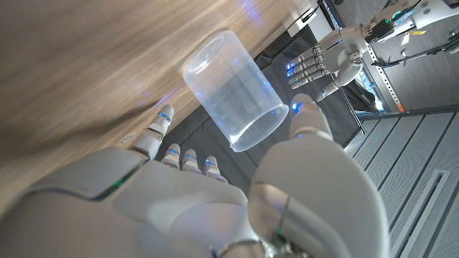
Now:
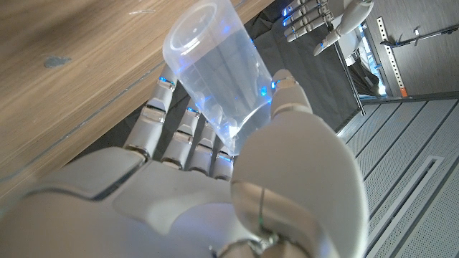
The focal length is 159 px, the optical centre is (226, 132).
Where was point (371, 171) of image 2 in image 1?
[379, 188]
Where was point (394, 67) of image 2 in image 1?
[388, 84]
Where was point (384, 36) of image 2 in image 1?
[374, 58]
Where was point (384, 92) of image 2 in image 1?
[381, 108]
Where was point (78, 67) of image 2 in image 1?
[137, 135]
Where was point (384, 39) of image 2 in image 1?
[375, 61]
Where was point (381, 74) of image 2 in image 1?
[376, 92]
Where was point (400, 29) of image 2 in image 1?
[388, 52]
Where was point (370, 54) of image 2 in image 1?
[363, 74]
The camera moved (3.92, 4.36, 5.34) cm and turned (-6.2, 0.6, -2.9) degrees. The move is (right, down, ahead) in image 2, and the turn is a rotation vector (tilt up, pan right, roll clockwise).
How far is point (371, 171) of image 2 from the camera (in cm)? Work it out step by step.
In image 1: (379, 188)
Lens distortion: small
Without the rotation = (379, 188) rotated by (6.2, -0.6, 2.9) degrees = (368, 176)
Shift in y = 176 − 171 = 5 px, too small to triangulate
Estimated depth ≈ 145.4 cm
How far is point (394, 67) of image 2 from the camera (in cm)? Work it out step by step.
In image 1: (388, 84)
Lens distortion: small
Without the rotation = (388, 84) rotated by (6.2, -0.6, 2.9) degrees = (393, 74)
Shift in y = 74 − 67 = 7 px, too small to triangulate
Estimated depth ≈ 161.3 cm
